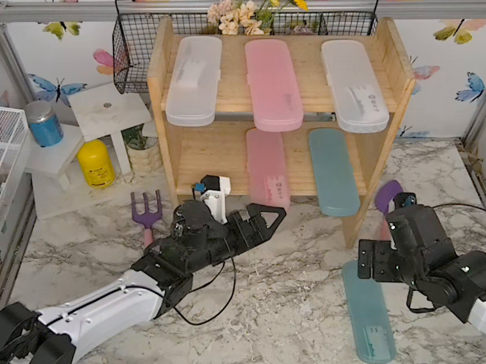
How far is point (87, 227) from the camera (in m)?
1.06
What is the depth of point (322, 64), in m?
0.76
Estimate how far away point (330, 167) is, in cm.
88.8
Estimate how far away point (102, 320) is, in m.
0.52
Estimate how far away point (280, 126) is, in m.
0.66
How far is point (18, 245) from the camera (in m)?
1.08
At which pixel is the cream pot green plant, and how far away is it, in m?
(134, 139), 1.078 m
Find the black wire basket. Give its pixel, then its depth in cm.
(134, 21), 95.4 cm
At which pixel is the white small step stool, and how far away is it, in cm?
(89, 159), 103.8 cm
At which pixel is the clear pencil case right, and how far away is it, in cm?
(358, 99), 67.1 cm
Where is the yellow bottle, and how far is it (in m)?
(99, 171), 1.060 m
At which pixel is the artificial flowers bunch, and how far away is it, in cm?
(237, 16), 82.9 cm
